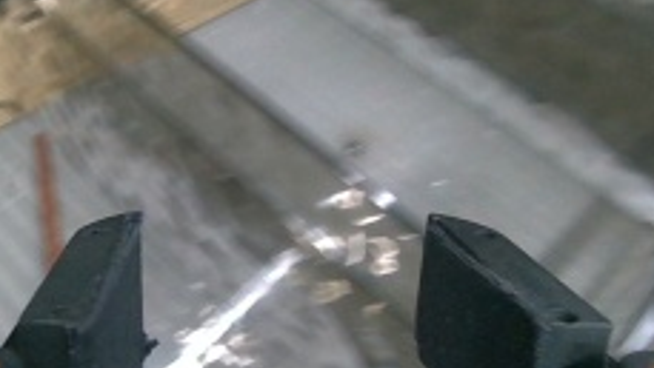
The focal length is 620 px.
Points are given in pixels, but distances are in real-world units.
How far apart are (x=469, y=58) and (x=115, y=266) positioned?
28.0 centimetres

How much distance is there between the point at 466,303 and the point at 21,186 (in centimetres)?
21.3

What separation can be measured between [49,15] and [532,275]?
185 mm

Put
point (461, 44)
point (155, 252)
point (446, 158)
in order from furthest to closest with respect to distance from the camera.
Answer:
point (461, 44) > point (446, 158) > point (155, 252)

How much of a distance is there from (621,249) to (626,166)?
0.044 meters

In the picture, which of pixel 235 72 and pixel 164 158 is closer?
pixel 164 158

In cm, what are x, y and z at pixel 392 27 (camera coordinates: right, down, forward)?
(3.3, -8.4, 34.7)

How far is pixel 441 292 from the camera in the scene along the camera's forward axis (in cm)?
9.5

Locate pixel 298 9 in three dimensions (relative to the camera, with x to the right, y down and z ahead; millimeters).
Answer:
(-18, -97, 355)

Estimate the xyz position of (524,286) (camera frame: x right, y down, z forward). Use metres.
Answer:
(0.024, 0.013, 0.081)

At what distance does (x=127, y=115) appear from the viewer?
0.661 feet

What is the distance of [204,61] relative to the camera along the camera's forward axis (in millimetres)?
202

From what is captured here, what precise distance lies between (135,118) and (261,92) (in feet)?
0.376

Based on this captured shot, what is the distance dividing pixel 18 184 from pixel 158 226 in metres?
0.064

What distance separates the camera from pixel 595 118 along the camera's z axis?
308mm

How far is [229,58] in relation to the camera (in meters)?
0.318

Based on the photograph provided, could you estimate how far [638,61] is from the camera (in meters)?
0.285

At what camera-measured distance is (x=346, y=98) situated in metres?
0.317

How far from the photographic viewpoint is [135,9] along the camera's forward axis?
21.4 centimetres

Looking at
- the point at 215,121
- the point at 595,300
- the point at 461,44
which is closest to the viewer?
the point at 215,121

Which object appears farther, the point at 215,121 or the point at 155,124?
the point at 215,121

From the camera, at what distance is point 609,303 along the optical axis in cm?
27.2

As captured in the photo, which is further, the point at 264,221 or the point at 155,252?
the point at 155,252
